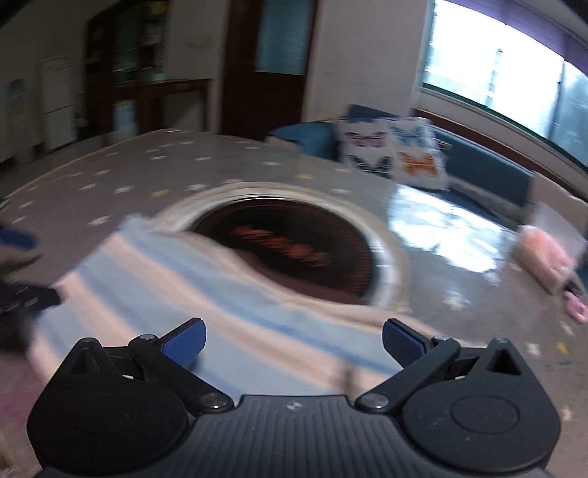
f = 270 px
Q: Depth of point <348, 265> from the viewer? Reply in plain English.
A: Looking through the camera, point <348, 265> is about 296mm away.
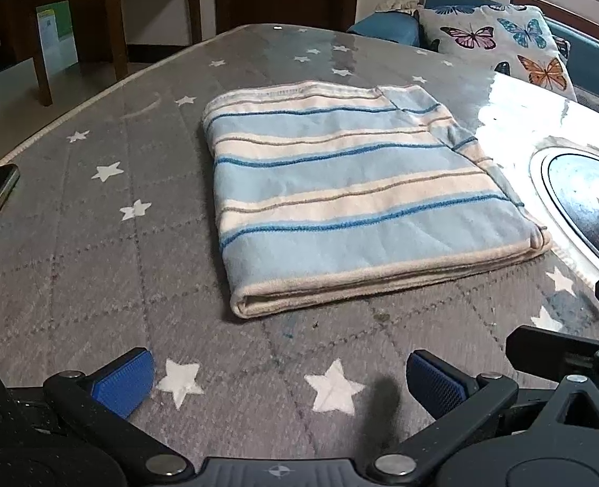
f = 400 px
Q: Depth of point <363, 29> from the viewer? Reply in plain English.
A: Looking through the camera, point <363, 29> is about 1188mm away.
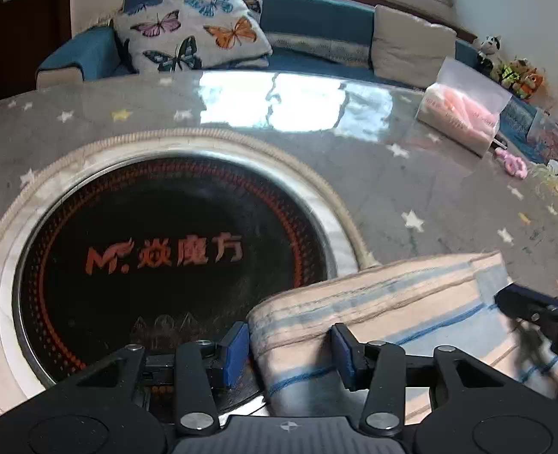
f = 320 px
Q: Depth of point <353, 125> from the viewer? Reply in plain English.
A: Looking through the camera, point <353, 125> is about 373mm away.
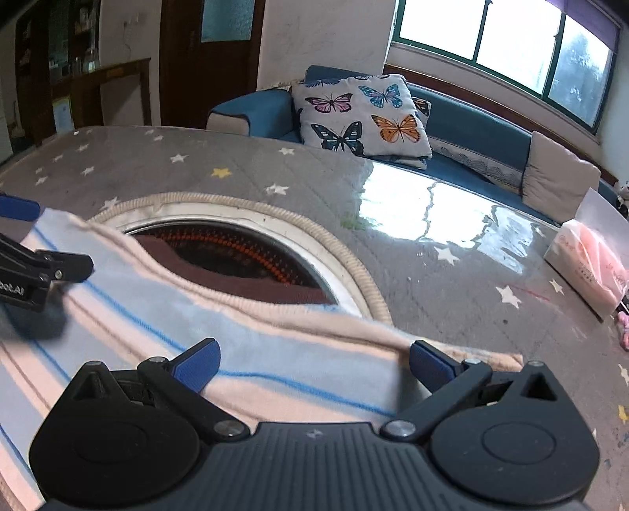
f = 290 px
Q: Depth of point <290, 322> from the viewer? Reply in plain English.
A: Looking through the camera, point <290, 322> is about 171mm away.
